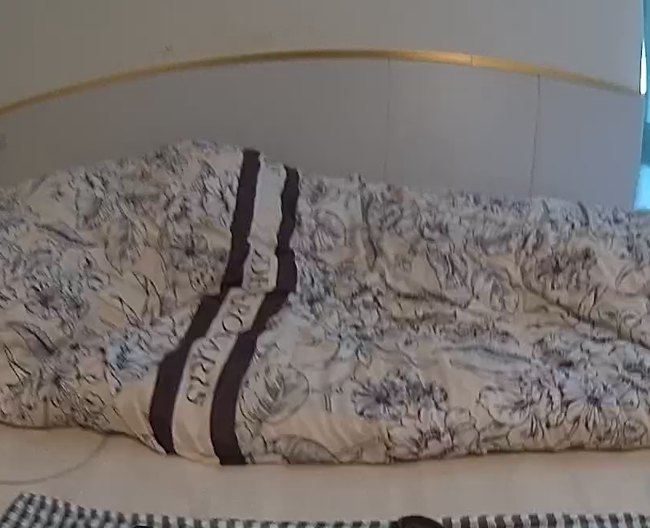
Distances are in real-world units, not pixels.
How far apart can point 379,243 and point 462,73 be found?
594 millimetres

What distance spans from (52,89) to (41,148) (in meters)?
0.191

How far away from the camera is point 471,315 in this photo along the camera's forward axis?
0.778 m

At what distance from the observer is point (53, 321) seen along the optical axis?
0.716 meters

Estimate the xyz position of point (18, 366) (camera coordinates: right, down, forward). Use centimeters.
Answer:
(-48.7, 12.7, 66.0)

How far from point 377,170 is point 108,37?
0.896m

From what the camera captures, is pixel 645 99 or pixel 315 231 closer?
pixel 315 231

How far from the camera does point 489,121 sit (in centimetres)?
122.9

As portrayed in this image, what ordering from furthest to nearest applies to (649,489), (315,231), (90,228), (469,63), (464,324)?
(469,63) > (315,231) > (90,228) > (464,324) > (649,489)

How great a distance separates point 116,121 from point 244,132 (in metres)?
0.386

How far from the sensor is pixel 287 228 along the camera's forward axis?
945 millimetres

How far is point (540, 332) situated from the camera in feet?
2.332

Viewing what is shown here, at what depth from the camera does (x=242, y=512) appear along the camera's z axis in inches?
19.09

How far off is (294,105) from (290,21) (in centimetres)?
24.5

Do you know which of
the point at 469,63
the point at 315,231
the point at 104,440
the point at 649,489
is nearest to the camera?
the point at 649,489

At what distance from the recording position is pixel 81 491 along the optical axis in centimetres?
51.6

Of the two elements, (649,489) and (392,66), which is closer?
(649,489)

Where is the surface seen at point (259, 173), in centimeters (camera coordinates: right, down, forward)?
(-13.1, -18.3, 96.8)

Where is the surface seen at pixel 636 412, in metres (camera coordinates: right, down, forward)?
(0.406, 0.173, 0.527)

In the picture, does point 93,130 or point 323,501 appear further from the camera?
point 93,130

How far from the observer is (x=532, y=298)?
80.3cm

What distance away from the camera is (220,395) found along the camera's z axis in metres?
0.604

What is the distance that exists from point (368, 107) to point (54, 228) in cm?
80.6
